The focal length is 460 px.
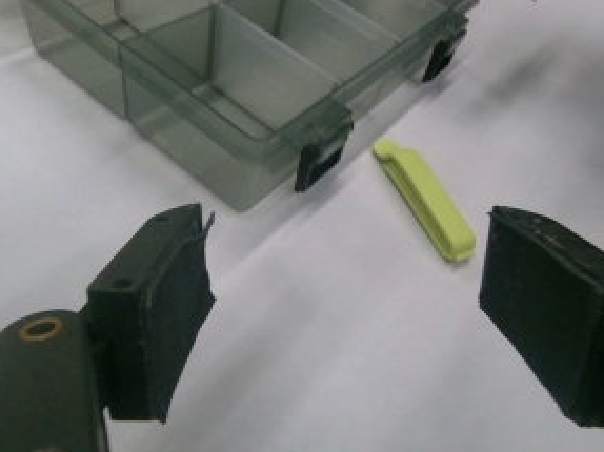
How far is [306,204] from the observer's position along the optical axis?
189mm

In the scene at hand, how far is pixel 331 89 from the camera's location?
17.5 centimetres

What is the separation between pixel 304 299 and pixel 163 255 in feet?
0.284

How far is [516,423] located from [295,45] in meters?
0.192

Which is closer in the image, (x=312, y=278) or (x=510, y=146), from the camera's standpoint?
(x=312, y=278)

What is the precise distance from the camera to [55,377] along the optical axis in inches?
2.42

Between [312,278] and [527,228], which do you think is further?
[312,278]

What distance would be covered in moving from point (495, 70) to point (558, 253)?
25.5 centimetres

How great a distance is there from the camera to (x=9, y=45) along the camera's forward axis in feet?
0.660

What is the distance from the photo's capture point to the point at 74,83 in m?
0.197

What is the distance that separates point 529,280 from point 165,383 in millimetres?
65

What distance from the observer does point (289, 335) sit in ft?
0.510

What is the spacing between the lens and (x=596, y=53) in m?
0.331

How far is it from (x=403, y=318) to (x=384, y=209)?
0.165 feet

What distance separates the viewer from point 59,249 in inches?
6.04

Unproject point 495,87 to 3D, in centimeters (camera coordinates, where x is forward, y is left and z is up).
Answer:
(27.5, -11.6, 8.3)

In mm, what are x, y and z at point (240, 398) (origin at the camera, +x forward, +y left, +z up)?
(140, 19, -53)

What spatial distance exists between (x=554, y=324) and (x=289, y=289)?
106mm

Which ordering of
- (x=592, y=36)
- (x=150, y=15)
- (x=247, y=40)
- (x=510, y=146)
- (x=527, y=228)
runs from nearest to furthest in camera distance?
(x=527, y=228) < (x=247, y=40) < (x=150, y=15) < (x=510, y=146) < (x=592, y=36)

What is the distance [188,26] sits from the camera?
179mm

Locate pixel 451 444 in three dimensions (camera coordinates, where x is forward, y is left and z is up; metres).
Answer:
(0.147, -0.048, -0.071)

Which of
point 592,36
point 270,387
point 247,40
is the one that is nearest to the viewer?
point 270,387

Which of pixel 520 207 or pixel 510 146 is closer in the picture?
pixel 520 207
